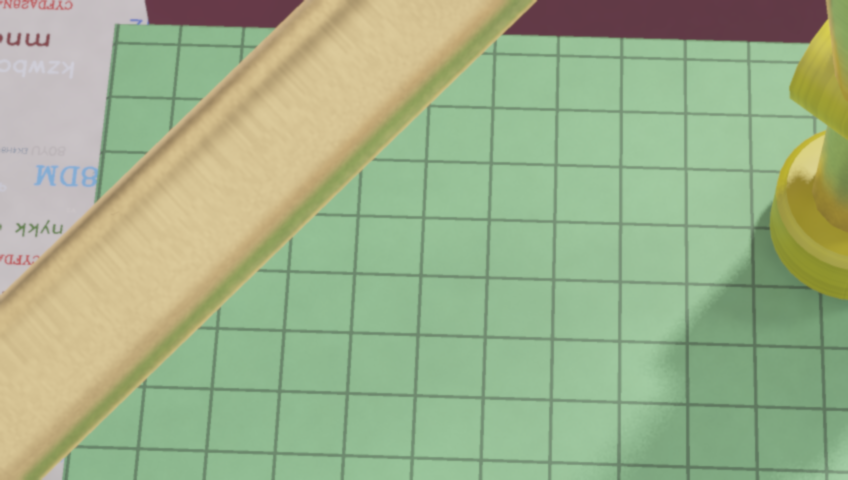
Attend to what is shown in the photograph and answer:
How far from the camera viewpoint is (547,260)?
1168 millimetres

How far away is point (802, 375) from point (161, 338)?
1.660 feet

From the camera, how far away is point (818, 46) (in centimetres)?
105.0

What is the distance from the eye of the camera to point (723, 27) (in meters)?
1.402

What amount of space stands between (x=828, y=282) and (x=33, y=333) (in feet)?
1.760

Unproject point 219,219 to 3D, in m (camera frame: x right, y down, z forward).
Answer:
(-0.053, -0.005, 0.682)

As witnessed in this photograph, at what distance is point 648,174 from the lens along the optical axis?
118.8 cm

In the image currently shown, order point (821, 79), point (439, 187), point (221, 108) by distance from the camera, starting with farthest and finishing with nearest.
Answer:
point (439, 187), point (821, 79), point (221, 108)

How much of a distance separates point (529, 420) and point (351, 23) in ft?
1.547

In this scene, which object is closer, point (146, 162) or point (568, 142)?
point (146, 162)

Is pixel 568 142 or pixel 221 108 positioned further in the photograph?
pixel 568 142

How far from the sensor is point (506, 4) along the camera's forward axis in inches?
27.18

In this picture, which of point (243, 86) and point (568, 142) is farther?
point (568, 142)

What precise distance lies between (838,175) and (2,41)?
3.622 ft

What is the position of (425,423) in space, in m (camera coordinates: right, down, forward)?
(0.001, 0.078, 1.131)

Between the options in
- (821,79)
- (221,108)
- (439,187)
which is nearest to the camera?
(221,108)

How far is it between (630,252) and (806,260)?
7.9 centimetres

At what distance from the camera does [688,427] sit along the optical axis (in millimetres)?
1129

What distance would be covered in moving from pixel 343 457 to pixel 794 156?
23.5 centimetres

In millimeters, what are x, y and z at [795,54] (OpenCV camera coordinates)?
(170, -85, 1218)

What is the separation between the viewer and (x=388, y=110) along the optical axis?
0.688 meters

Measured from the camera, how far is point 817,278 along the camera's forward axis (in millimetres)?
1145

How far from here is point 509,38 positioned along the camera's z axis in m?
1.224
